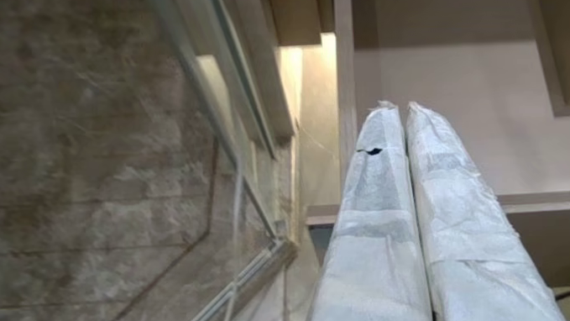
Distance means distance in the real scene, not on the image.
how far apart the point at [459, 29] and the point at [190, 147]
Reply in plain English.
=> My estimate is 42.0 cm.
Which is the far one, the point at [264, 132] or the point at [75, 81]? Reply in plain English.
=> Farther: the point at [75, 81]
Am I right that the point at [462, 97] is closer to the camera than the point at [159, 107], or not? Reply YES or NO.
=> YES.
